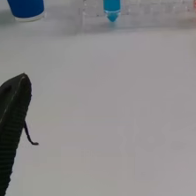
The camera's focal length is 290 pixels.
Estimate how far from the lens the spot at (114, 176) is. I'd estimate 0.263 metres.
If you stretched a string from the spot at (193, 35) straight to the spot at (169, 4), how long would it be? My estimate is 0.064 metres.
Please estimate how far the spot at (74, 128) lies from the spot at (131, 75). It's about 0.114 metres.
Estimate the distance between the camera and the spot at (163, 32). It's roughly 0.454 metres from the lens.
